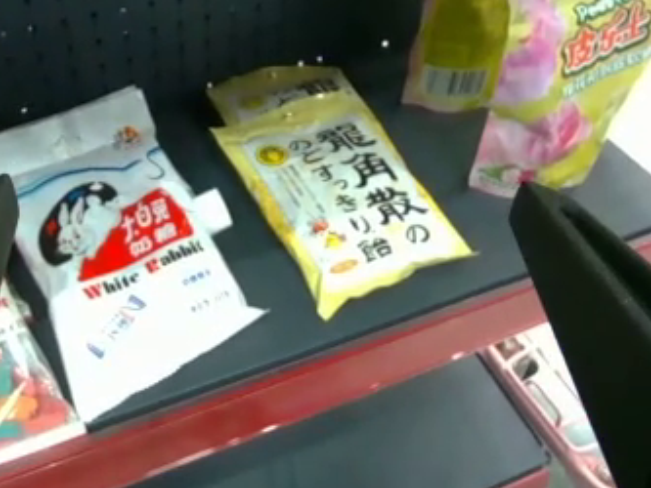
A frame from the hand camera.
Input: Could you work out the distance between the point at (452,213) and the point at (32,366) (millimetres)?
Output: 336
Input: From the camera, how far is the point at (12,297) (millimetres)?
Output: 375
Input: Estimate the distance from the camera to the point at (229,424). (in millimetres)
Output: 423
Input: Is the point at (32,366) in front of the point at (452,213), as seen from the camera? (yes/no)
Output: yes
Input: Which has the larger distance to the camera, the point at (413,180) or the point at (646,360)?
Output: point at (413,180)
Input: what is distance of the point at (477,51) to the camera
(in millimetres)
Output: 573
